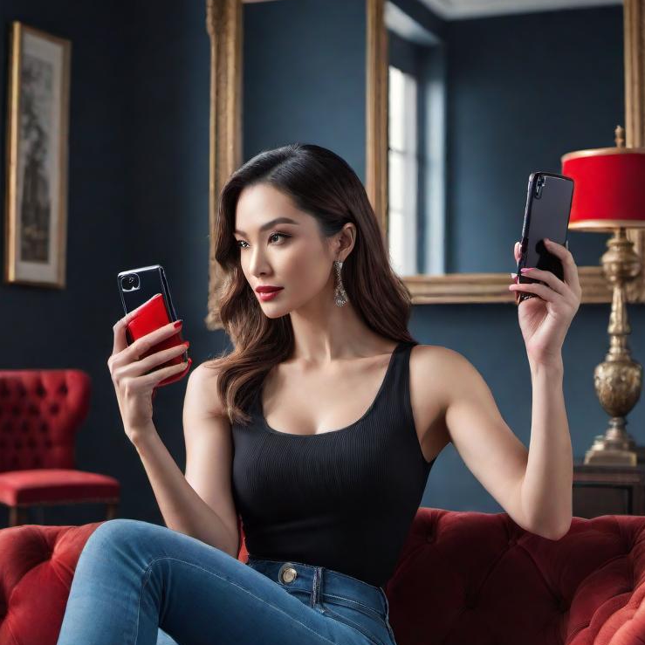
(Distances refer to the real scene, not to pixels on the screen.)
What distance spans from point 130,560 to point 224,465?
0.47 meters

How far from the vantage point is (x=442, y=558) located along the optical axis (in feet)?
6.90

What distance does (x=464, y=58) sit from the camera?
5229 mm

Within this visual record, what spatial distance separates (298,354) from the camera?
2253mm

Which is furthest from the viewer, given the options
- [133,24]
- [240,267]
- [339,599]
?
[133,24]

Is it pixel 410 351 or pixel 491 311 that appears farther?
pixel 491 311

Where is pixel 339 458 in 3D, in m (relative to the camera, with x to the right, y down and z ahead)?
(0.03, 0.23, 1.96)

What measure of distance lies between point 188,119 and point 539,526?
437 centimetres

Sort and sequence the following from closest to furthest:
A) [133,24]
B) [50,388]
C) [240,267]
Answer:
[240,267] → [50,388] → [133,24]

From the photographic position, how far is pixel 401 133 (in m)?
5.35

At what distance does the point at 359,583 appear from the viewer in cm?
193

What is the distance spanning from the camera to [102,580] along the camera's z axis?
161 centimetres

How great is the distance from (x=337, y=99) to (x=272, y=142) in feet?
1.26

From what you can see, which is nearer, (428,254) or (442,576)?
(442,576)

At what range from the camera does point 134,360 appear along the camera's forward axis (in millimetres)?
1939

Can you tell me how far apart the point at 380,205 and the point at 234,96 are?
94 centimetres

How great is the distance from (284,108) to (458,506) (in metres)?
2.03

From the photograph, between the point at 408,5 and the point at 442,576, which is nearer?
the point at 442,576

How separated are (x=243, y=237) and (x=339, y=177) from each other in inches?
8.2

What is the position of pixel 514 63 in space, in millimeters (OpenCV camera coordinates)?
(828, -1118, 5174)

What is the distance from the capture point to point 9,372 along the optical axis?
4940 millimetres

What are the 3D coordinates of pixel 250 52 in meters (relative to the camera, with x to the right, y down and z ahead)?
(-0.35, -1.29, 5.72)

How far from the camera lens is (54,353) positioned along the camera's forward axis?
5.54 meters
